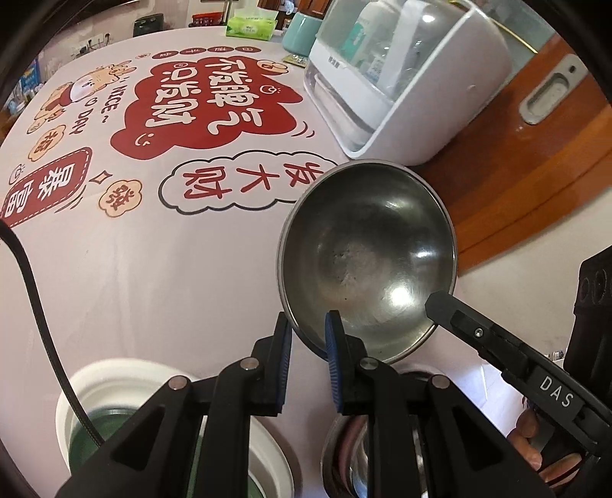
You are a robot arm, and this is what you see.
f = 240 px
Is the distance from the camera to the spot at pixel column 427, row 156 greater than the distance to the steel bowl seen at column 367, row 261? -> yes
What distance separates the white cloth seen at column 152, row 268 from the camera? Reply in plain English. -> Depth: 17.8 centimeters.
How far off is the white dish cabinet seen at column 402, row 77 from whoever took this picture? Reply in plain English. -> The white dish cabinet seen at column 402, row 77 sits about 17.6 centimeters away.
Depth of the spot at pixel column 136, row 213 from the viewer? Reply in plain English. -> 18.8 centimeters from the camera.
How far is the steel bowl seen at column 367, row 261 away from the spot at pixel column 132, row 121? Reply in plain English. -> approx 35.4 centimeters
How far is the spot at pixel column 434, row 141 from where the picture was taken? Reply in plain English. -> 26.3 centimeters or so.
How far apart are the white cloth seen at column 152, row 268 and the white dish cabinet seen at column 402, row 77 in real space, point to point? Reply in plain English. -> Around 31.0 centimeters, point to point.
Which of the spot at pixel column 157, row 330 and the spot at pixel column 248, row 147 is the camera farther from? Reply in plain English. -> That's the spot at pixel column 248, row 147.
